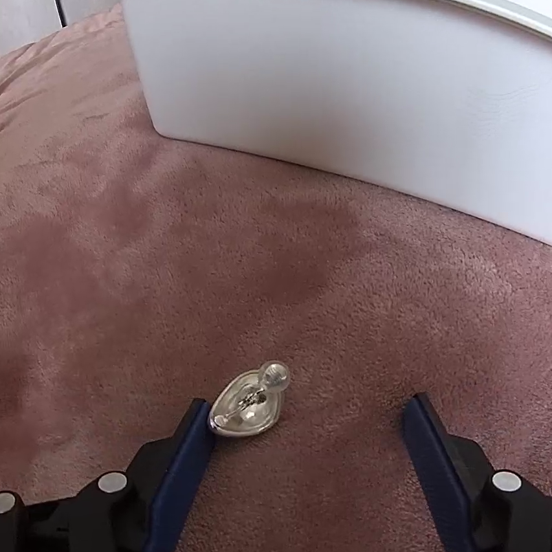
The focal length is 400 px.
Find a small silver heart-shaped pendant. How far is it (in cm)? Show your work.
Pixel: (248, 409)
Opposite edges: (236, 376), (268, 429)
Apparent span = sqrt((268 - 236)**2 + (429 - 376)**2) = 62 px
Actual span ~ 1.9 cm
Distance from the camera = focal length * actual span / apparent span = 400 * 1.9 / 62 = 12.3 cm
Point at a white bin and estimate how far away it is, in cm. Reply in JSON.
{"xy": [441, 84], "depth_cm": 11.6}
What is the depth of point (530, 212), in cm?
15.0
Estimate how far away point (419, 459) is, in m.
0.100
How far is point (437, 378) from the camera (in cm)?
12.5
